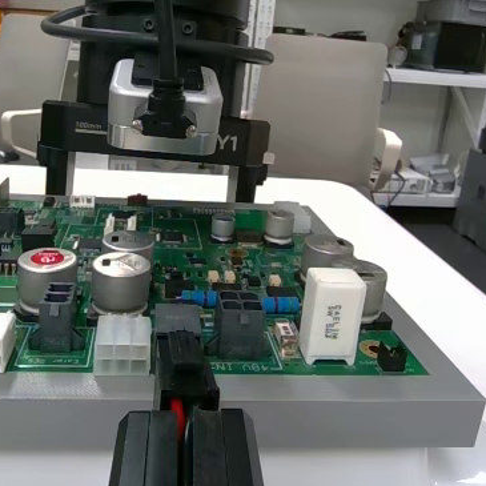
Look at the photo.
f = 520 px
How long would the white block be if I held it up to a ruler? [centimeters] 2.6 cm.
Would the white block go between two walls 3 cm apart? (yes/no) Yes.
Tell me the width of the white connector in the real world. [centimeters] 1.4 cm.
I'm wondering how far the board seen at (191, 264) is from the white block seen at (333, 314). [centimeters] 7.5 cm.
